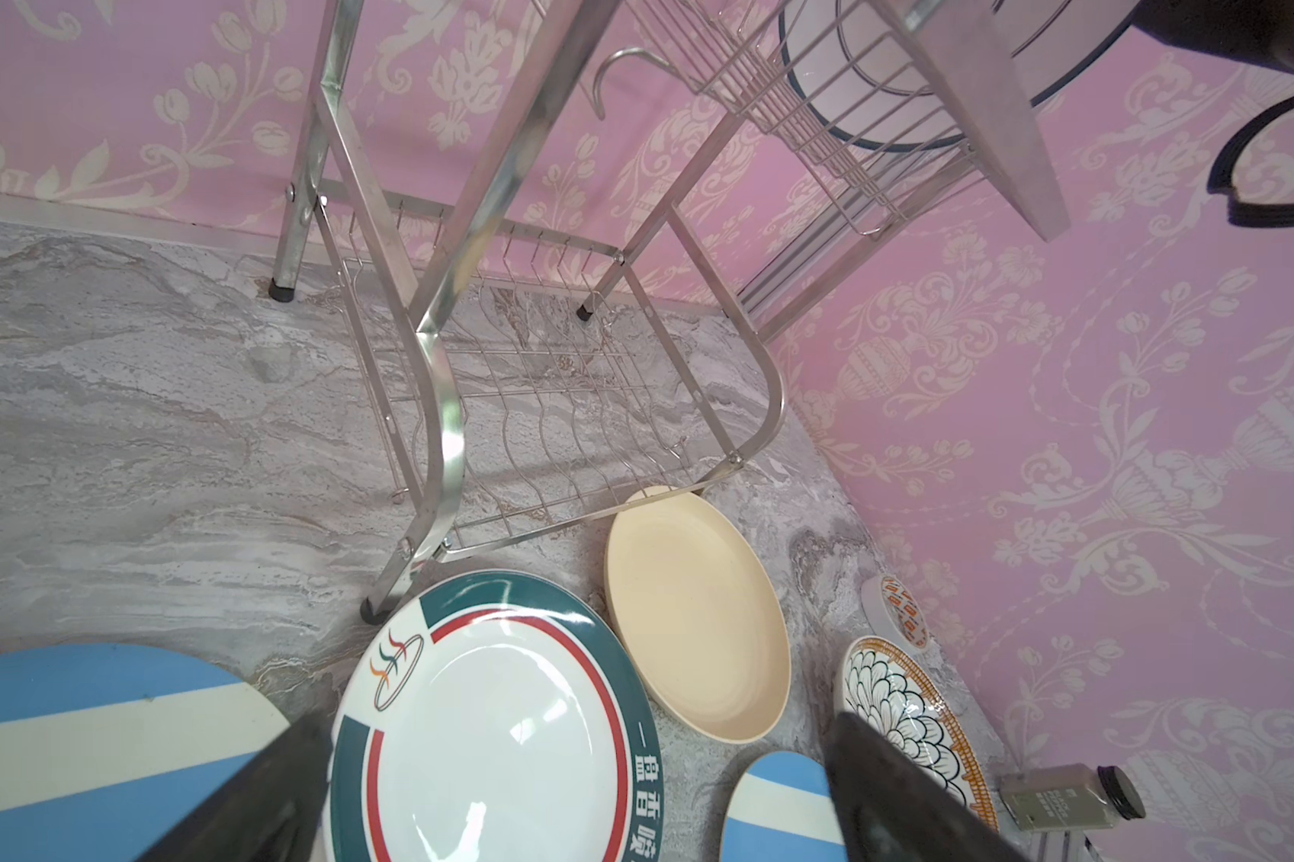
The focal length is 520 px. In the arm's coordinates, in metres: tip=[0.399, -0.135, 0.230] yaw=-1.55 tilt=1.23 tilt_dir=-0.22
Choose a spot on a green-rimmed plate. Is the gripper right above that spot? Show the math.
Green-rimmed plate: at (494, 808)
Where the gripper would land: (313, 844)
Error right in the picture ≈ 0.089 m
Error up in the picture ≈ 0.018 m
Picture right, in the arm's axes = (cos(yaw), sin(yaw)) = (cos(-1.55), sin(-1.55)) = (0.021, -1.000)
Picture up, in the arm's axes = (-sin(yaw), cos(yaw)) = (1.000, 0.021)
Move = error right × picture right + error up × picture up = 0.089 × (0.021, -1.000) + 0.018 × (1.000, 0.021) = (0.020, -0.089) m
Goal = tip + move = (0.399, -0.135) + (0.020, -0.089) = (0.419, -0.224) m
Distance to move = √(0.020² + (-0.089)²) = 0.091 m
Lined up (within 0.02 m)? 0.091 ≥ 0.02, so no
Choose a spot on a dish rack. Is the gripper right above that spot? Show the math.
Dish rack: at (489, 389)
Where the gripper would land: (313, 844)
Error right in the picture ≈ 0.053 m
Error up in the picture ≈ 0.303 m
Picture right, in the arm's axes = (cos(yaw), sin(yaw)) = (cos(-1.55), sin(-1.55)) = (0.021, -1.000)
Picture up, in the arm's axes = (-sin(yaw), cos(yaw)) = (1.000, 0.021)
Move = error right × picture right + error up × picture up = 0.053 × (0.021, -1.000) + 0.303 × (1.000, 0.021) = (0.304, -0.047) m
Goal = tip + move = (0.399, -0.135) + (0.304, -0.047) = (0.703, -0.182) m
Distance to move = √(0.304² + (-0.047)²) = 0.308 m
Lined up (within 0.02 m)? 0.308 ≥ 0.02, so no
